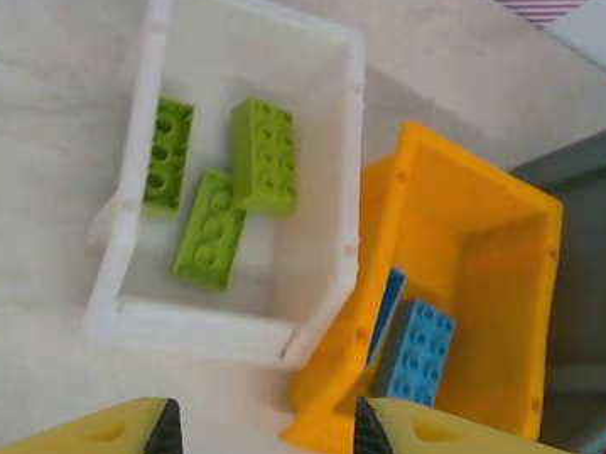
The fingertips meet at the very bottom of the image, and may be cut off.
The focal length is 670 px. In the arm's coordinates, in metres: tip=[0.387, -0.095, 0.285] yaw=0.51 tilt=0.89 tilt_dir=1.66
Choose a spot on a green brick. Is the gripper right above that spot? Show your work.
Green brick: pixel (203, 260)
Where the gripper would land: (18, 417)
Offset right in the picture ≈ 0.085 m
Offset up in the picture ≈ 0.081 m
Picture right, in the arm's axes = (cos(yaw), sin(yaw)) = (cos(0.51), sin(0.51)) = (0.873, 0.488)
Picture up, in the arm's axes = (-sin(yaw), cos(yaw)) = (-0.488, 0.873)
Move = offset right * picture right + offset up * picture up = 0.085 * (0.873, 0.488) + 0.081 * (-0.488, 0.873) = (0.035, 0.112) m
Goal = tip + move = (0.387, -0.095) + (0.035, 0.112) = (0.422, 0.017) m
Length of the move = sqrt(0.035^2 + 0.112^2) = 0.117 m
Lined up (within 0.02 m)? 0.117 >= 0.02, so no
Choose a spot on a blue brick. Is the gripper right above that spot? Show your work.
Blue brick: pixel (421, 331)
Where the gripper would land: (18, 417)
Offset right in the picture ≈ 0.219 m
Offset up in the picture ≈ 0.047 m
Picture right, in the arm's axes = (cos(yaw), sin(yaw)) = (cos(0.51), sin(0.51)) = (0.873, 0.488)
Picture up, in the arm's axes = (-sin(yaw), cos(yaw)) = (-0.488, 0.873)
Move = offset right * picture right + offset up * picture up = 0.219 * (0.873, 0.488) + 0.047 * (-0.488, 0.873) = (0.168, 0.148) m
Goal = tip + move = (0.387, -0.095) + (0.168, 0.148) = (0.555, 0.053) m
Length of the move = sqrt(0.168^2 + 0.148^2) = 0.224 m
Lined up (within 0.02 m)? 0.224 >= 0.02, so no
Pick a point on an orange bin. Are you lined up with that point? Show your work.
Orange bin: pixel (470, 232)
Where the gripper would land: (18, 417)
Offset right in the picture ≈ 0.274 m
Offset up in the picture ≈ 0.116 m
Picture right, in the arm's axes = (cos(yaw), sin(yaw)) = (cos(0.51), sin(0.51)) = (0.873, 0.488)
Picture up, in the arm's axes = (-sin(yaw), cos(yaw)) = (-0.488, 0.873)
Move = offset right * picture right + offset up * picture up = 0.274 * (0.873, 0.488) + 0.116 * (-0.488, 0.873) = (0.183, 0.235) m
Goal = tip + move = (0.387, -0.095) + (0.183, 0.235) = (0.570, 0.140) m
Length of the move = sqrt(0.183^2 + 0.235^2) = 0.298 m
Lined up (within 0.02 m)? 0.298 >= 0.02, so no
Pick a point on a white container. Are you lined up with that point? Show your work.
White container: pixel (218, 46)
Where the gripper would land: (18, 417)
Offset right in the picture ≈ 0.078 m
Offset up in the picture ≈ 0.196 m
Picture right, in the arm's axes = (cos(yaw), sin(yaw)) = (cos(0.51), sin(0.51)) = (0.873, 0.488)
Picture up, in the arm's axes = (-sin(yaw), cos(yaw)) = (-0.488, 0.873)
Move = offset right * picture right + offset up * picture up = 0.078 * (0.873, 0.488) + 0.196 * (-0.488, 0.873) = (-0.028, 0.209) m
Goal = tip + move = (0.387, -0.095) + (-0.028, 0.209) = (0.359, 0.114) m
Length of the move = sqrt((-0.028)^2 + 0.209^2) = 0.211 m
Lined up (within 0.02 m)? 0.211 >= 0.02, so no
